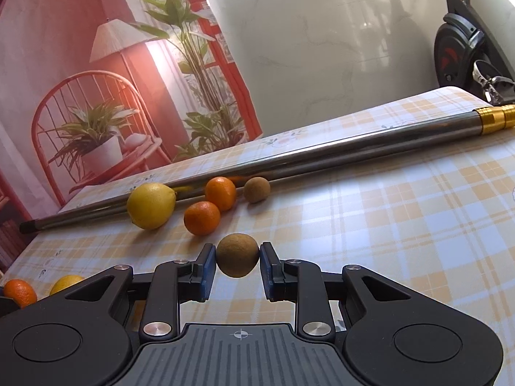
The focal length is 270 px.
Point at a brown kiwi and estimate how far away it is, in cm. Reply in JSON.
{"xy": [238, 255], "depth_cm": 13.0}
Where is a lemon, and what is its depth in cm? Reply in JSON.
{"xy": [151, 206], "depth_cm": 30.6}
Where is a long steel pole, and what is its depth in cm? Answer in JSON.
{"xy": [323, 157], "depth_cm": 27.8}
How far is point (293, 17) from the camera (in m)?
1.088
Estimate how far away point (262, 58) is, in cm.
122.0
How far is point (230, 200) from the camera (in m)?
0.291
